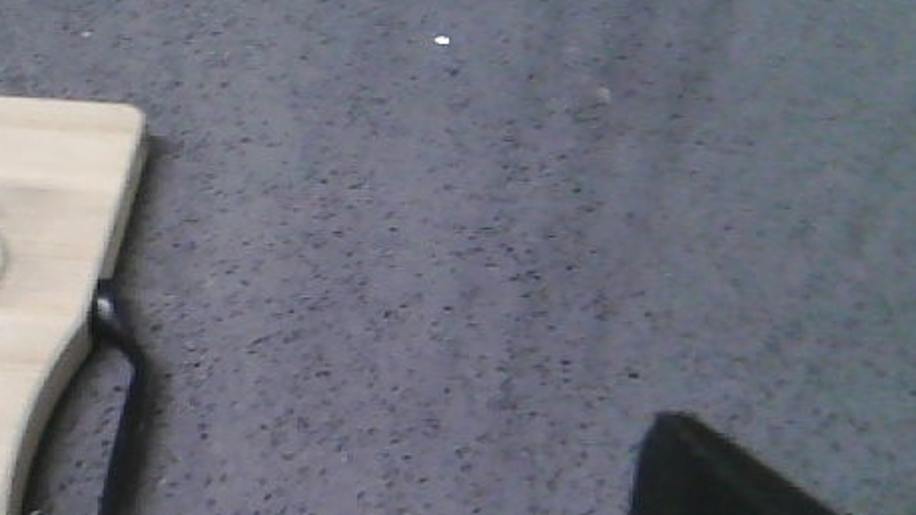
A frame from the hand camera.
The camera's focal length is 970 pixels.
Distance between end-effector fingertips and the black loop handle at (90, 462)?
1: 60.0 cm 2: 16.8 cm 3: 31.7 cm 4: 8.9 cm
2

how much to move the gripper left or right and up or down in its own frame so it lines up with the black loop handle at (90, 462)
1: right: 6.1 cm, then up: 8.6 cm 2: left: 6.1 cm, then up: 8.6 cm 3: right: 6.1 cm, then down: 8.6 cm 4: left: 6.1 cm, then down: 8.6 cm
4

